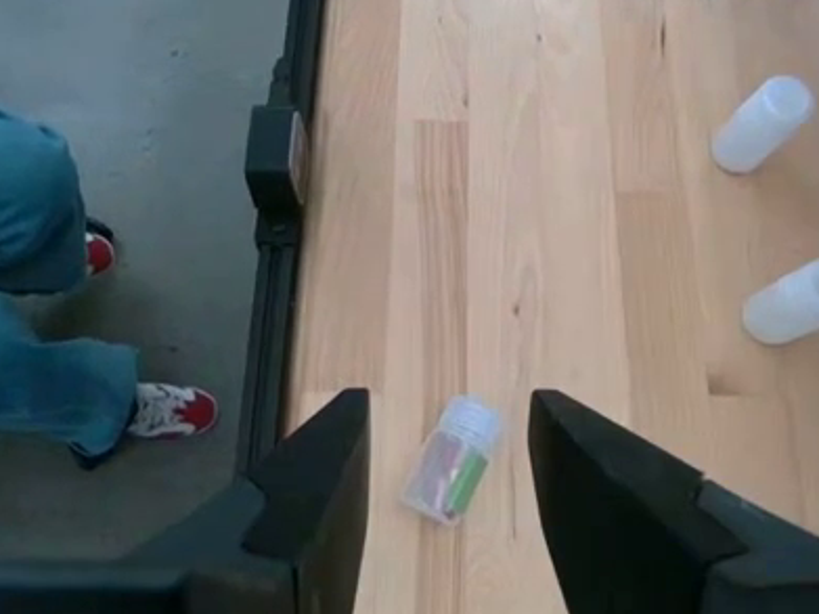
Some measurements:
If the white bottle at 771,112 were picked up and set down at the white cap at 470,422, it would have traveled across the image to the left.
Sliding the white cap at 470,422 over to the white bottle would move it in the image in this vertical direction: up.
